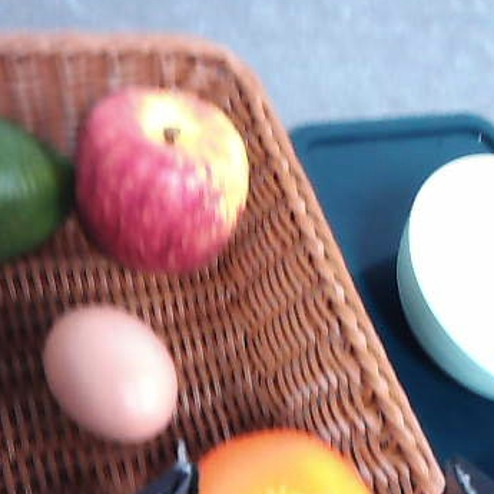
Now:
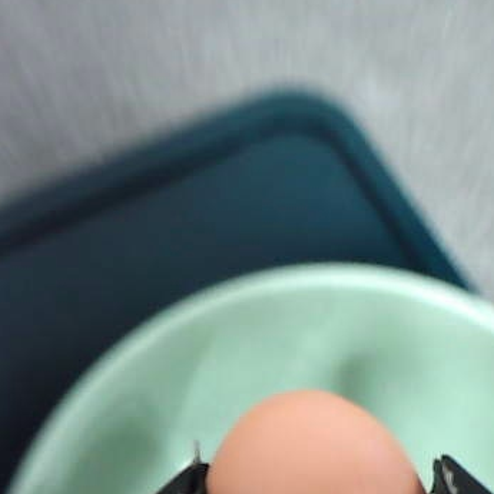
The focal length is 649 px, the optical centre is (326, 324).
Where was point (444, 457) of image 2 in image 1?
on the gripper
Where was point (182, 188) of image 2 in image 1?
[422, 146]
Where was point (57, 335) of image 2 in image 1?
[366, 188]
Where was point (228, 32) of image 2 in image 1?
[443, 89]
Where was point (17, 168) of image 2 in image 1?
[348, 115]
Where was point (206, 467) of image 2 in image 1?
on the gripper
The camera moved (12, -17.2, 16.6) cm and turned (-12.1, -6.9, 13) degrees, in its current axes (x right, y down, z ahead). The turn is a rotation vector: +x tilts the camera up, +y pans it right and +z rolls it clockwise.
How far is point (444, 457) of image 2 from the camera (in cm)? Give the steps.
Same point in image 1: it moves with the camera, so can't triangulate
Depth: about 12.6 cm
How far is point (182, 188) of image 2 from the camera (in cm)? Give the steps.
Same point in image 1: (422, 146)
Lens distortion: small
Corrected for the turn = (422, 146) rotated by (12.1, 6.9, -13) degrees = (451, -47)
Disparity in x = 451 - 182 = 269 px
Pixels from centre = 451 - 326 = 125 px
Depth = (focal length * move right - pixels from centre * move ahead) / disparity = (649 * 12 - 125 * 16.6) / 269 = (7788 - 2075) / 269 = 5713 / 269 = 21.2 cm
